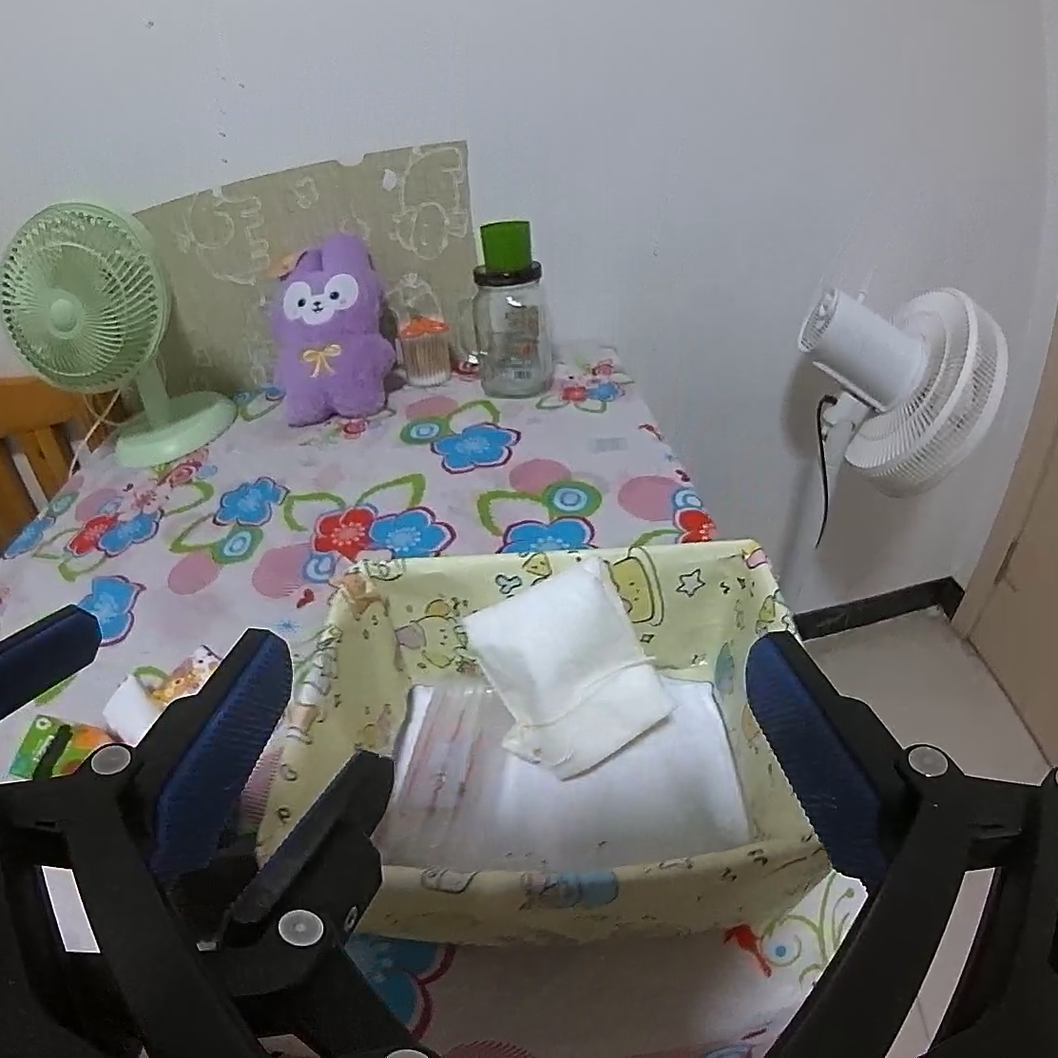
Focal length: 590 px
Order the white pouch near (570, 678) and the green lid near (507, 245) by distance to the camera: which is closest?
the white pouch
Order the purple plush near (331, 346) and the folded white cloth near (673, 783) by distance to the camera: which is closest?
the folded white cloth
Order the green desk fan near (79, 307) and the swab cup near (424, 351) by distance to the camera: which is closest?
the green desk fan
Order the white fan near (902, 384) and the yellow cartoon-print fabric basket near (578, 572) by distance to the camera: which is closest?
the yellow cartoon-print fabric basket
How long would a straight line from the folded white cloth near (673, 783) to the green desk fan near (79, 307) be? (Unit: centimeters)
62.6cm
